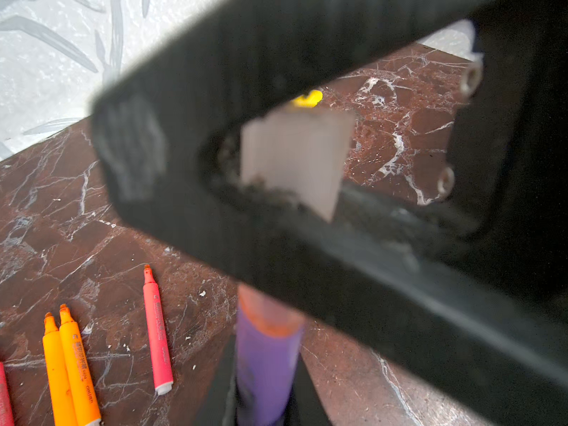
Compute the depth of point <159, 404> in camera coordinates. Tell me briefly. 0.205 m from the camera.
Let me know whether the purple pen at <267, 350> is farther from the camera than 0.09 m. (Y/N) N.
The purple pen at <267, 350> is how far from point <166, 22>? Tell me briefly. Roughly 0.623 m in a straight line.
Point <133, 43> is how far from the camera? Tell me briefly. I'd estimate 0.447 m.
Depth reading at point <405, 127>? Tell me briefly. Estimated at 0.394 m.
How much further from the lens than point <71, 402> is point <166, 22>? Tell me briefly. Estimated 0.278 m.
